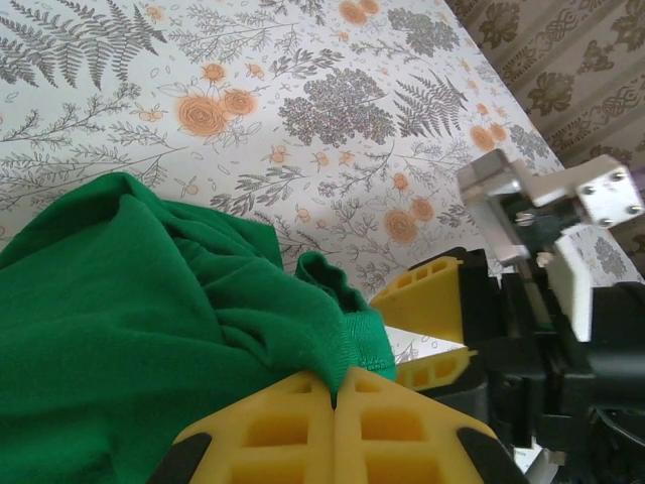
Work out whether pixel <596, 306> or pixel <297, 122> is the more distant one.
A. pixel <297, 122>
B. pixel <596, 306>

A

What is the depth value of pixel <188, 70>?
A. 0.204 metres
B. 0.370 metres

B

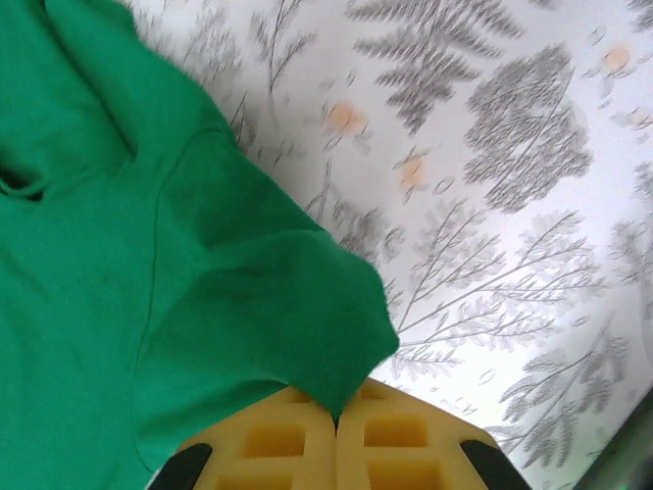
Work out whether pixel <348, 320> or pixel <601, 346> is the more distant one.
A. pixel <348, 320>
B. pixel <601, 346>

B

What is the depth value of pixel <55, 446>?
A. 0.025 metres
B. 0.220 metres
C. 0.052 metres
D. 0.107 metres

B

